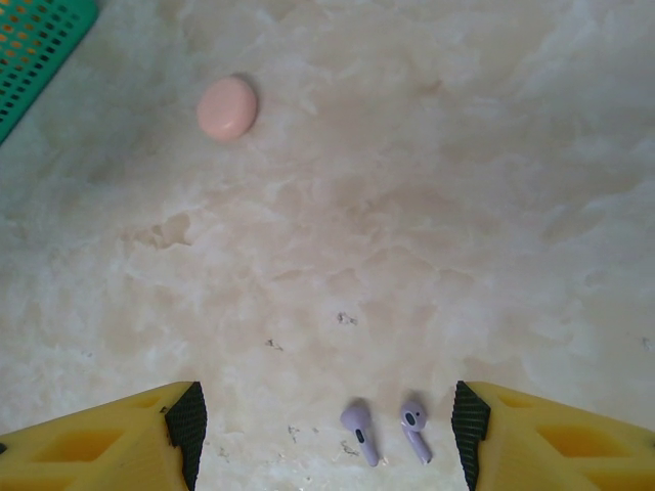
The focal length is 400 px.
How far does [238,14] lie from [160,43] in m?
0.087

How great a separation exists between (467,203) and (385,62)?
0.367 ft

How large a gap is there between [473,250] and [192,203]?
211 mm

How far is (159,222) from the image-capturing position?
327 mm

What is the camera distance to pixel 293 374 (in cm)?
25.6

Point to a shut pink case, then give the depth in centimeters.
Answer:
(227, 107), 28.9 centimeters

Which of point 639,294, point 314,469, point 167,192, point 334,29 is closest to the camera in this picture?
point 639,294

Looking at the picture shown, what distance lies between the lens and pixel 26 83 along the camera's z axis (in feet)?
1.339

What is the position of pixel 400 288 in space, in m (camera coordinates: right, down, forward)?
(0.043, 0.023, 0.237)

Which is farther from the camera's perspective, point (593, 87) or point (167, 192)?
point (167, 192)

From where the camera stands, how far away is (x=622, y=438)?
2.51 inches

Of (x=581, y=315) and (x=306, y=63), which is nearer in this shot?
(x=581, y=315)

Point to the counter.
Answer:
(409, 205)

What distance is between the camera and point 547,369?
20.0cm

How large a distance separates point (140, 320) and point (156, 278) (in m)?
0.036

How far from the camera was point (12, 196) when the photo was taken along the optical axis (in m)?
0.420

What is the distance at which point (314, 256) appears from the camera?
0.264 m

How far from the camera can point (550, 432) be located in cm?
6.9

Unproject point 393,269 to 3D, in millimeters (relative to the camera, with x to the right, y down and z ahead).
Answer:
(39, 12, 241)
